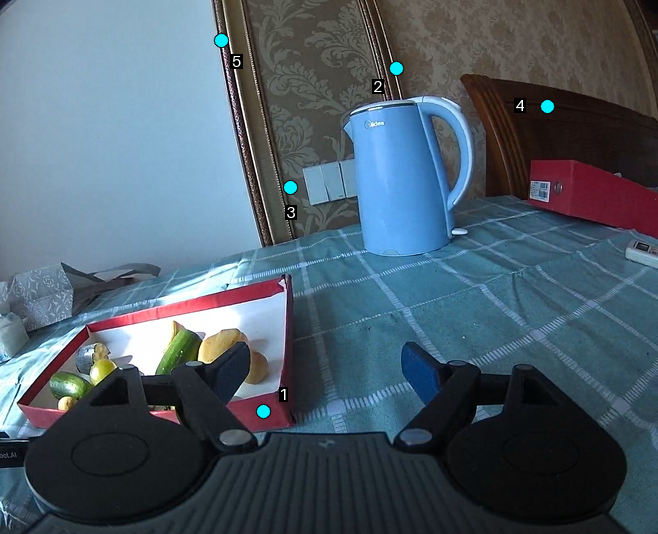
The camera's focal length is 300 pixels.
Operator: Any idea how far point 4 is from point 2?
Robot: 56.3 cm
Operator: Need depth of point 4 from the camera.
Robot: 71.0 cm
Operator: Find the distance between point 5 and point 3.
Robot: 41.8 cm
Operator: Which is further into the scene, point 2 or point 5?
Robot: Point 2
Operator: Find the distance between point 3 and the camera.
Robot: 69.7 cm
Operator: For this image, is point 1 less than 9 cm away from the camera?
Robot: No
